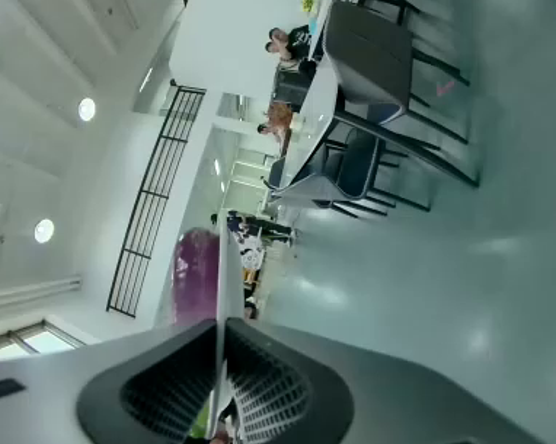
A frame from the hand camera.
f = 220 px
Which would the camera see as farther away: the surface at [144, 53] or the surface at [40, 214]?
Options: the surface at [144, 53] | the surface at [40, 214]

the surface at [144, 53]

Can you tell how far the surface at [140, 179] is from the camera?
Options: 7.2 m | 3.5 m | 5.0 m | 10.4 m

5.0 m

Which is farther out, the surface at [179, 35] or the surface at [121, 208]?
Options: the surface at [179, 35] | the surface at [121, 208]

the surface at [121, 208]

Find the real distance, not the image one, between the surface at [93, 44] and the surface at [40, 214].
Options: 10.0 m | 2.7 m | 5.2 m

5.2 m

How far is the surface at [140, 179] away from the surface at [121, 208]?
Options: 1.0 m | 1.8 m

1.0 m

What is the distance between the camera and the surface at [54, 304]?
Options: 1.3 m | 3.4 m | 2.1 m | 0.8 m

3.4 m

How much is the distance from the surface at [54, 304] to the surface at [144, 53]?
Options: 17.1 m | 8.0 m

8.0 m

